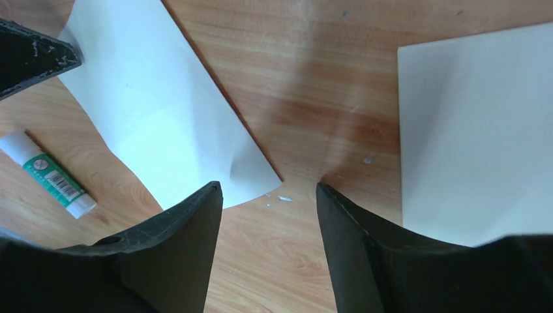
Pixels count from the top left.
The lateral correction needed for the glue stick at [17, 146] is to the left.
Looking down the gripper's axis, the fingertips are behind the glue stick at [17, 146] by 68mm.
